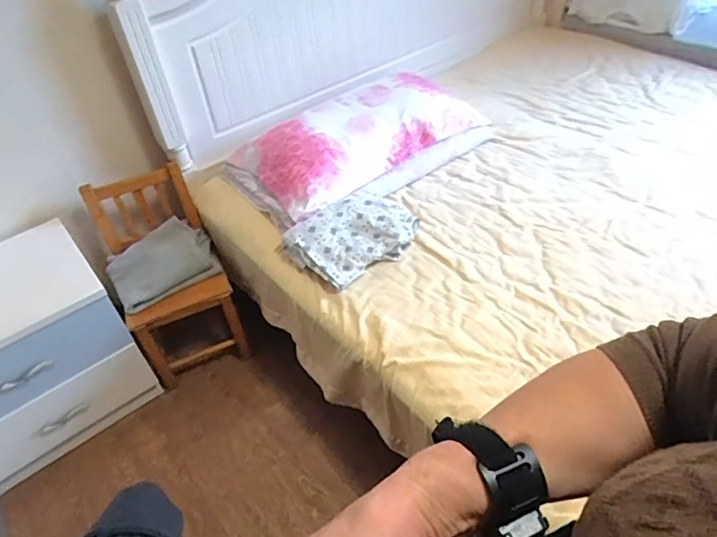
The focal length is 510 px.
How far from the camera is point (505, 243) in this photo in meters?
1.305

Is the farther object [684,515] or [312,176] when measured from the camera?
[312,176]

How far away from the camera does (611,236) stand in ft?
4.209

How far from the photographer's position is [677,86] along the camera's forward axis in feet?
6.076

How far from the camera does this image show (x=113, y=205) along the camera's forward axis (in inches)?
58.61

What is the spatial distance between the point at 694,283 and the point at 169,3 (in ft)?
5.411

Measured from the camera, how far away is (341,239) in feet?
4.118

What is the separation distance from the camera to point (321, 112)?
1.572m

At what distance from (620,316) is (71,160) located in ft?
4.888

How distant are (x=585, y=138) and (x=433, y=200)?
608 mm

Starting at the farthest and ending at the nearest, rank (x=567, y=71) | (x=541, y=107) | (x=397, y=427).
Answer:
1. (x=567, y=71)
2. (x=541, y=107)
3. (x=397, y=427)

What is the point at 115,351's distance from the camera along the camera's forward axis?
1.342 metres

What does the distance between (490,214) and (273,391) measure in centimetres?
82.4

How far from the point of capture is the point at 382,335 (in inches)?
43.45

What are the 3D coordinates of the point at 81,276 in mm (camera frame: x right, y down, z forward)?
(-822, 23, 1512)

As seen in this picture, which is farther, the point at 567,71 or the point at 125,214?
the point at 567,71

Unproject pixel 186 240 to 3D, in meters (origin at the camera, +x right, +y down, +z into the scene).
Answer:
(-0.504, -0.083, 1.496)

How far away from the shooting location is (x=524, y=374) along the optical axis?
1.017m

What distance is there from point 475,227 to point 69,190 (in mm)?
1169

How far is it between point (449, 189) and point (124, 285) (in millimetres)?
970

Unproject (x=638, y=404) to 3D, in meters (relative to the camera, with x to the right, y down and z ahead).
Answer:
(0.169, 0.082, 0.308)

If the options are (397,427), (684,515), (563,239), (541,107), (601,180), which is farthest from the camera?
(541,107)
